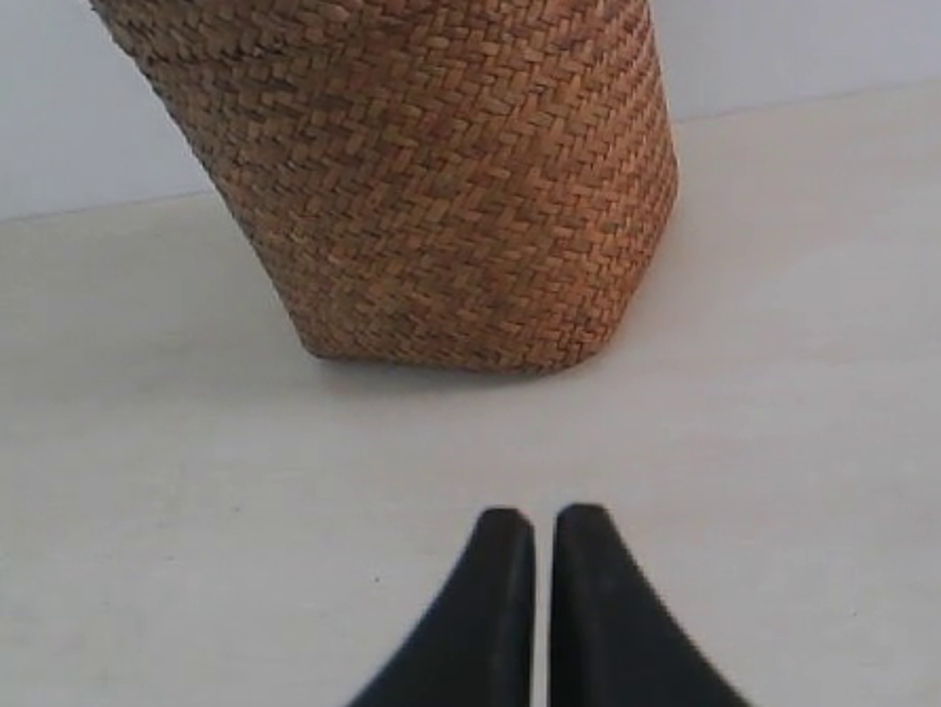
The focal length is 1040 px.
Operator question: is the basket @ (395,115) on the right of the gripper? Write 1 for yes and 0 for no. 0
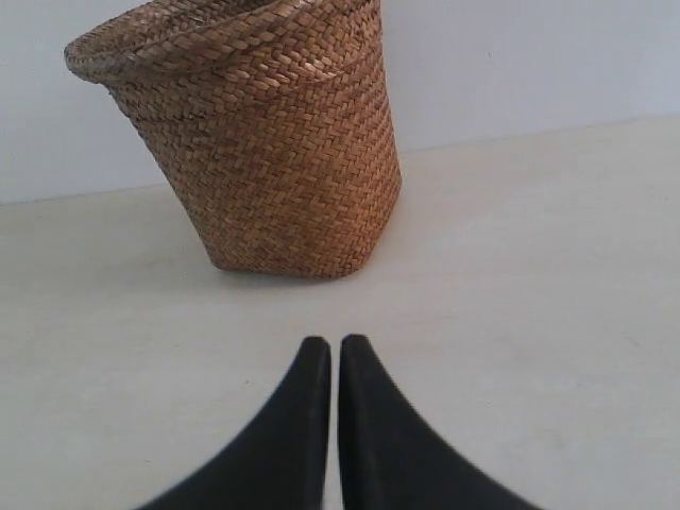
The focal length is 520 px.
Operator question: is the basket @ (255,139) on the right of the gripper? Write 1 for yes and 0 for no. 0
